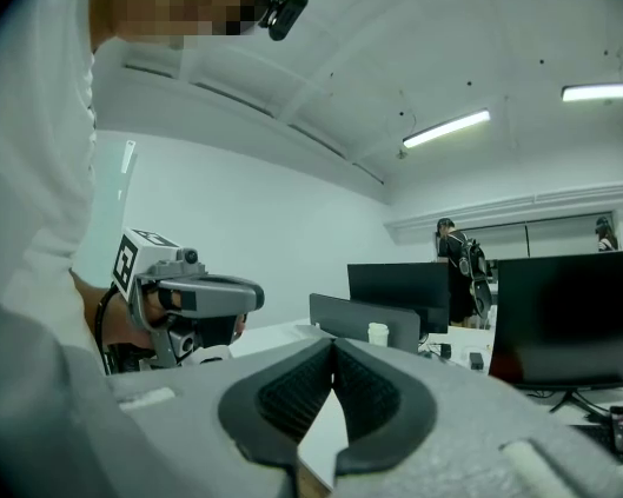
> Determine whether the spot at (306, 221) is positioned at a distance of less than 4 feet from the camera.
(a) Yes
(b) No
(b)
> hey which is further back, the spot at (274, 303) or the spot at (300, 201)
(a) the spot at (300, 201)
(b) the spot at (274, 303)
(a)
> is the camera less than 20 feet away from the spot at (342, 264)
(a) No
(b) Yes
(b)
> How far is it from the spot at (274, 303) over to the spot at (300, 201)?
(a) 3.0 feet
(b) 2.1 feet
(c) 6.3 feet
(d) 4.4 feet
(d)
